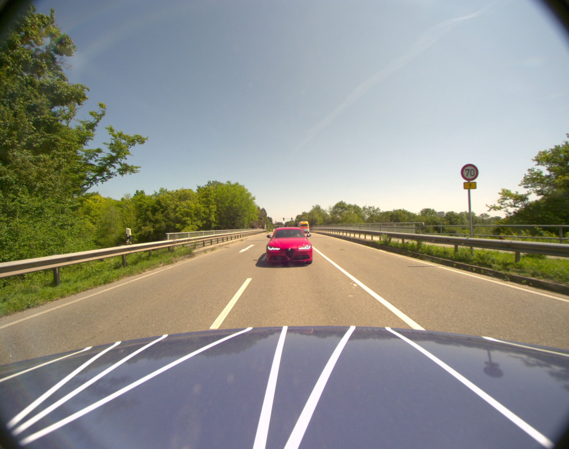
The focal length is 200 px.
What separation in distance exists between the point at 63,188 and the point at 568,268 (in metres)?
17.0

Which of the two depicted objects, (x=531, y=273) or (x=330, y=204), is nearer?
(x=531, y=273)

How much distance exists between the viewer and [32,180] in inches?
272

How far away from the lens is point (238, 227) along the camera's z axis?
5782 centimetres

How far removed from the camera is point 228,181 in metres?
62.6

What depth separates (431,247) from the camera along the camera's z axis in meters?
9.85

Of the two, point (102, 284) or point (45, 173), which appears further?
point (45, 173)

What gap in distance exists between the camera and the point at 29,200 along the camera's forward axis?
645 centimetres

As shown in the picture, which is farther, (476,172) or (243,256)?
(243,256)

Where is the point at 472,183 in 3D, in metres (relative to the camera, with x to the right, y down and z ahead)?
(6.23, -1.44, 6.68)

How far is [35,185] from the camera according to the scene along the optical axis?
6946 mm

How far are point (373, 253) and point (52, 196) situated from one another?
14.8m

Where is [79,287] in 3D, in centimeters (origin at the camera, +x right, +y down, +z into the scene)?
(-563, 167, 545)

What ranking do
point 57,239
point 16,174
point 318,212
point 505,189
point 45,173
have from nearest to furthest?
point 57,239, point 45,173, point 16,174, point 505,189, point 318,212

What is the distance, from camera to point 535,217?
17.3m

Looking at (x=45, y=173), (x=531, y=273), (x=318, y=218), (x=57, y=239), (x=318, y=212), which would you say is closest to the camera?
(x=531, y=273)

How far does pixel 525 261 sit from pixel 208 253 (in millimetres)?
13814

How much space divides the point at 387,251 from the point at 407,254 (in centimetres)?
184

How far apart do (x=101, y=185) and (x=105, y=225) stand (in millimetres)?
37412

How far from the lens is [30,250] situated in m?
6.73

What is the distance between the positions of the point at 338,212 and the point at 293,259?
56142 mm

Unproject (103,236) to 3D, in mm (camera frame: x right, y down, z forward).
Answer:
(-38362, 2088, 42082)

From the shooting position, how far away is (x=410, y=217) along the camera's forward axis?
71622 millimetres
